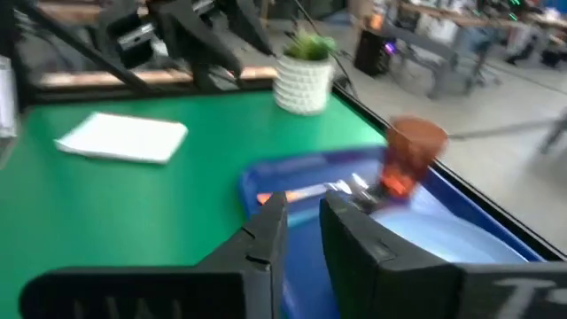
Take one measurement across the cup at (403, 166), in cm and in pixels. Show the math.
Real size: about 13.9 cm
Edges: (391, 197), (424, 119)
Apparent size = sqrt((424 - 391)^2 + (197 - 119)^2) = 85 px
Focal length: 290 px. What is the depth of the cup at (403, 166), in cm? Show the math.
Distance = focal length * real size / apparent size = 290 * 13.9 / 85 = 47.4 cm
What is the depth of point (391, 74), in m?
3.64
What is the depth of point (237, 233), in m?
0.07
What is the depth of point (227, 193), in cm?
44.8
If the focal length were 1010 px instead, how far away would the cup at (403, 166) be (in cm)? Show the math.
Distance = focal length * real size / apparent size = 1010 * 13.9 / 85 = 165.2 cm
